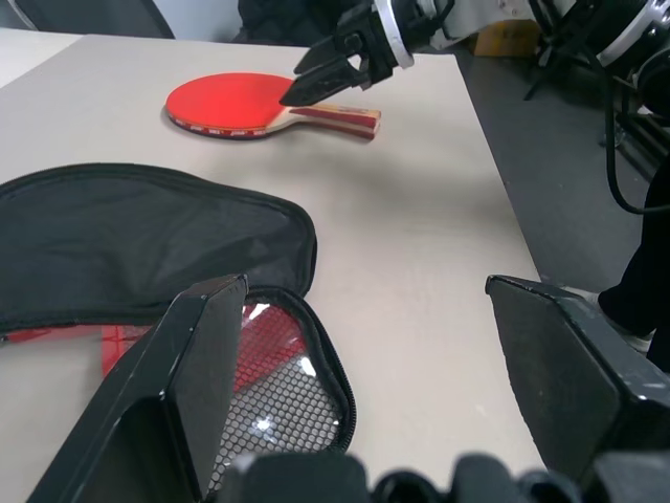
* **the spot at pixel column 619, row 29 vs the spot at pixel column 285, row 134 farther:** The spot at pixel column 285, row 134
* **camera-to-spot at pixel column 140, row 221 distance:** 31.9 centimeters
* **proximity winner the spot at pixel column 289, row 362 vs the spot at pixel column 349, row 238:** The spot at pixel column 289, row 362
